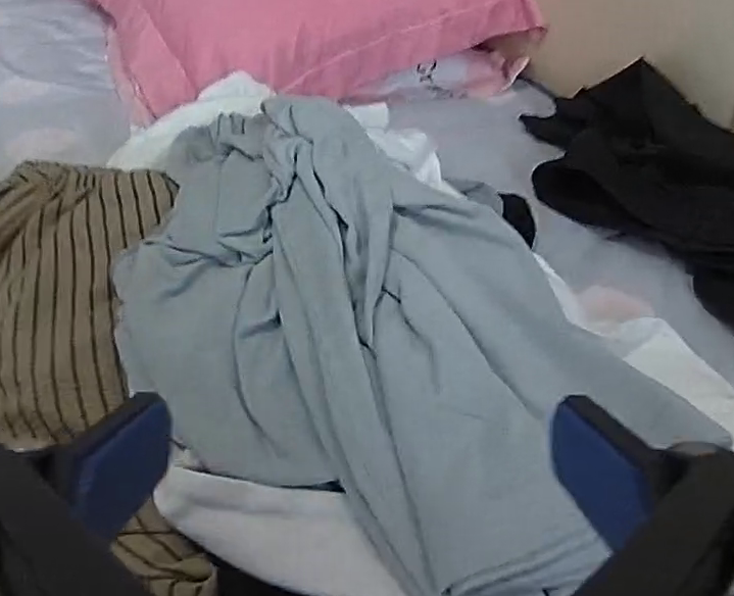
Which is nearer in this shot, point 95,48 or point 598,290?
point 598,290

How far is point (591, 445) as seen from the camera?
0.116m

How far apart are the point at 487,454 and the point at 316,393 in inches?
3.10

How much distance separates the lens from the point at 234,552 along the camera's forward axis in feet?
0.982

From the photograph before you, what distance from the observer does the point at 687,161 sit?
599mm

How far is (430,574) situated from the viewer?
255mm

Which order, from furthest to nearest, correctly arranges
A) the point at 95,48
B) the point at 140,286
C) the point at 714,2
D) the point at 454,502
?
the point at 95,48 > the point at 714,2 > the point at 140,286 > the point at 454,502

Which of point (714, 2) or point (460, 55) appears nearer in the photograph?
point (714, 2)

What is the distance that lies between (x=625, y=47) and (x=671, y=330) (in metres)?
0.368

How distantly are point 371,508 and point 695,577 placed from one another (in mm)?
221

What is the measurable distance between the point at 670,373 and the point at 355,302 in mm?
250

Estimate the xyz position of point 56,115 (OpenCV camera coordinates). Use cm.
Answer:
(-32.6, -18.6, 74.1)

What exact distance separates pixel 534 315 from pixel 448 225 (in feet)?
0.279

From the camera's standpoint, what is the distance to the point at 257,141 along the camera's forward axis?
1.607ft

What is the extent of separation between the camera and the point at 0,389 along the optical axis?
0.372m

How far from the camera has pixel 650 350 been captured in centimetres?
49.4

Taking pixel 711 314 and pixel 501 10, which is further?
pixel 501 10

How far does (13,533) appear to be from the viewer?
71 millimetres

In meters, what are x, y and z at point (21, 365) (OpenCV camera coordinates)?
(-0.181, 0.039, 0.374)

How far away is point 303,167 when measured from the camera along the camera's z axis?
414 millimetres

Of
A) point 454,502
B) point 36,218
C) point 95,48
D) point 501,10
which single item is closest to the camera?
point 454,502

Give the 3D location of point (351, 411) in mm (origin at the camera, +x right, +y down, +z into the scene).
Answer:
(-6, 45, 303)

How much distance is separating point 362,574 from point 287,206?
204mm
